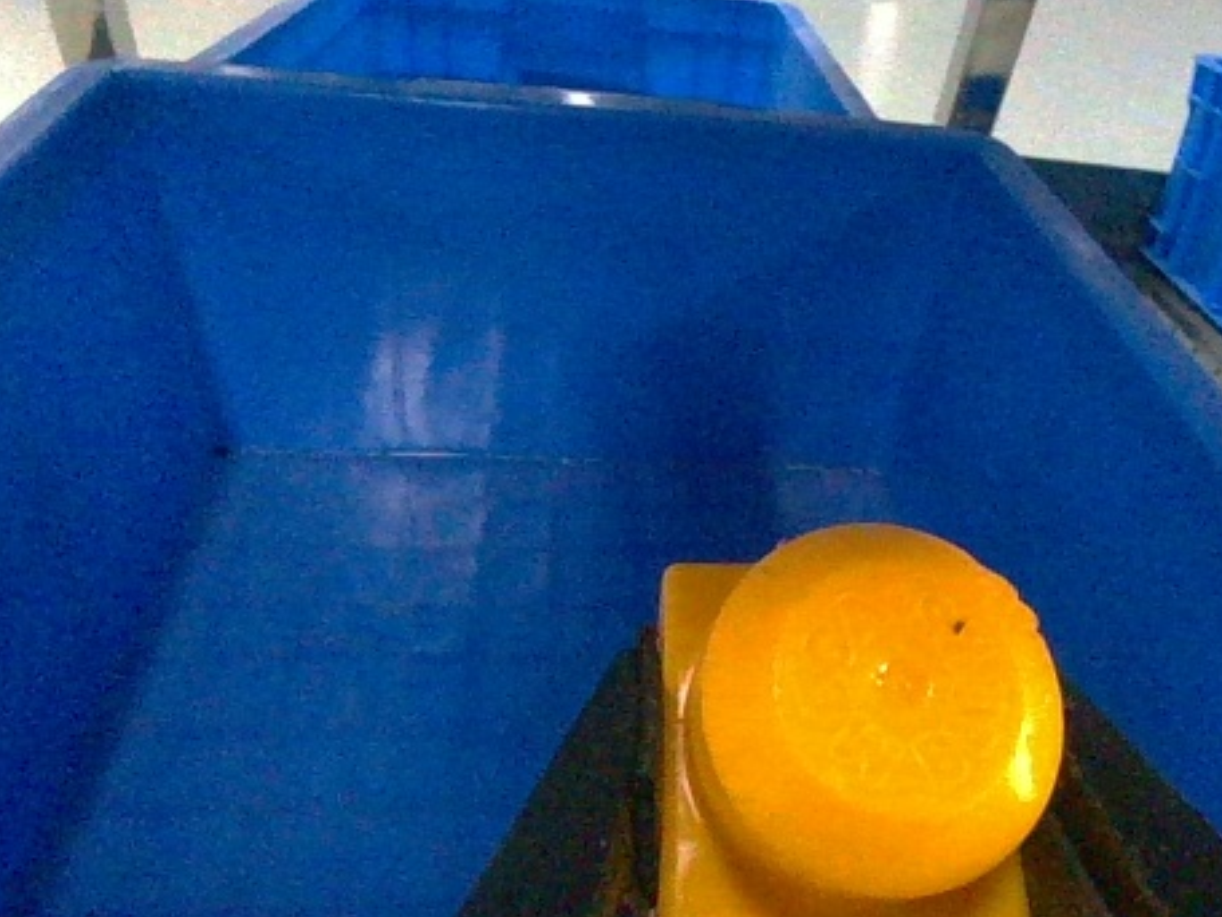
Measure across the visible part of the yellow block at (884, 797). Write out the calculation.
Actual span ~ 2.6 cm
Edge pixels: (660, 797), (1049, 797)
Apparent span = 1049 - 660 = 389 px
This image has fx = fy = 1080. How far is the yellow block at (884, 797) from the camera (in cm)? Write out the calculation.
Distance from the camera = focal length * actual span / apparent span = 1080 * 2.6 / 389 = 7.2 cm
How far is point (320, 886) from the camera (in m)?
0.33
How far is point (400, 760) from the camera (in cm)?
36.6
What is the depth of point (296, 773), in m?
0.36
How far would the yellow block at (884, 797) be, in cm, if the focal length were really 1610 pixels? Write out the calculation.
Distance from the camera = focal length * actual span / apparent span = 1610 * 2.6 / 389 = 10.8 cm
